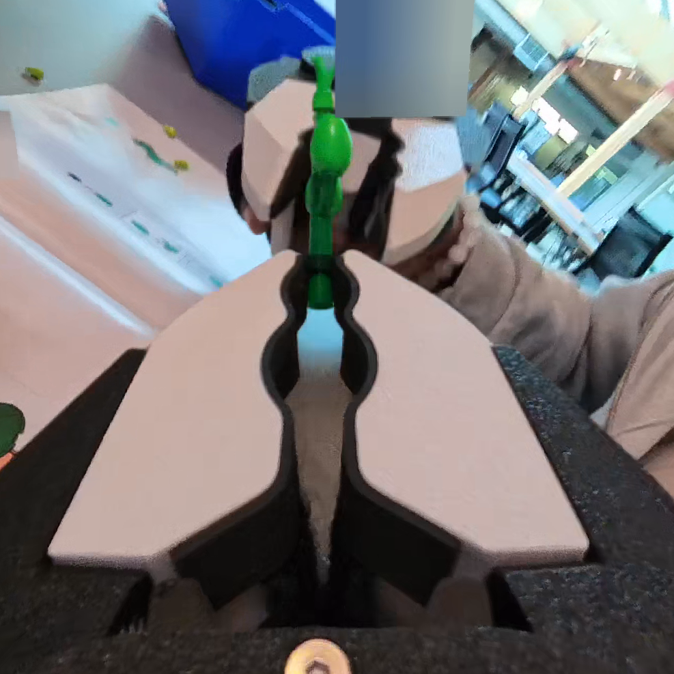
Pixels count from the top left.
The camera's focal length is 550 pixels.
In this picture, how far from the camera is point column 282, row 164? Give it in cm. 15.3 centimeters
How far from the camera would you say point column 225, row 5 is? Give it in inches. 17.8 inches
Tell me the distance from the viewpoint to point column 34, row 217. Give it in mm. 207 millimeters
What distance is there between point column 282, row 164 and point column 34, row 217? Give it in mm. 116 millimeters
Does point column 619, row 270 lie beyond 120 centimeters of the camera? yes
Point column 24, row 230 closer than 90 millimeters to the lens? no
